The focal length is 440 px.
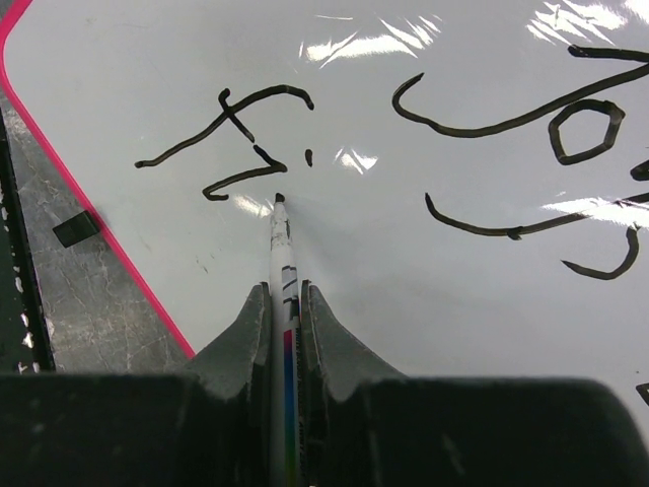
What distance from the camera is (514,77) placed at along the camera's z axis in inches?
5.94

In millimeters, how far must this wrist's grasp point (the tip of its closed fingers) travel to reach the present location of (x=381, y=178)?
61

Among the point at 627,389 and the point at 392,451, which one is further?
the point at 627,389

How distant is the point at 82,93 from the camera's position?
0.20 meters

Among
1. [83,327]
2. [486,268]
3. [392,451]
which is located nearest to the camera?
[392,451]

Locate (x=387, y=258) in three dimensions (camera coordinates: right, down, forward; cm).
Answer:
(2.6, 0.6, 18.7)

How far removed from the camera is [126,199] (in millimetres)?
218

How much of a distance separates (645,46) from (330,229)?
0.394 ft

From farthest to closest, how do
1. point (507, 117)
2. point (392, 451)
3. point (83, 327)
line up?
point (83, 327) > point (507, 117) > point (392, 451)

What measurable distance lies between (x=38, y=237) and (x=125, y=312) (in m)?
0.07

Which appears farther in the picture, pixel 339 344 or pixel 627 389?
pixel 627 389

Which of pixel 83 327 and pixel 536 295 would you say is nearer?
pixel 536 295

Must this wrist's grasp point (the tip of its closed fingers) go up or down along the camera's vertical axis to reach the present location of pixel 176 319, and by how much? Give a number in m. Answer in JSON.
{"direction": "down", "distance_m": 0.025}

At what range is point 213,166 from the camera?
7.70 inches

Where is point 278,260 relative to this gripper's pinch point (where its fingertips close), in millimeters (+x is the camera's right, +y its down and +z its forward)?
(-4, -11, 5)

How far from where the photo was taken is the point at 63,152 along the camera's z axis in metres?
0.22

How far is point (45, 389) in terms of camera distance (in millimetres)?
32

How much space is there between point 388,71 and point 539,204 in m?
0.07

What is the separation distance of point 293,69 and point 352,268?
86 millimetres

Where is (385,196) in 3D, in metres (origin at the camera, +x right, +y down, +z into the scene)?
(0.024, -0.019, 0.178)

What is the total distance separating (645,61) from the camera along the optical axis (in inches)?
5.50

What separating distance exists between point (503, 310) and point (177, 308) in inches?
6.36

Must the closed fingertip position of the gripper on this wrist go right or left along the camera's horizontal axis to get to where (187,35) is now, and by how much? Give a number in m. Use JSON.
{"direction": "left", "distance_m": 0.045}

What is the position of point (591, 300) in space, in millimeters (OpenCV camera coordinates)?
(100, 21, 170)

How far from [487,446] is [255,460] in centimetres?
4.0

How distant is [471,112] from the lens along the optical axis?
158 mm

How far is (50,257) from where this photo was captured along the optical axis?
245 mm
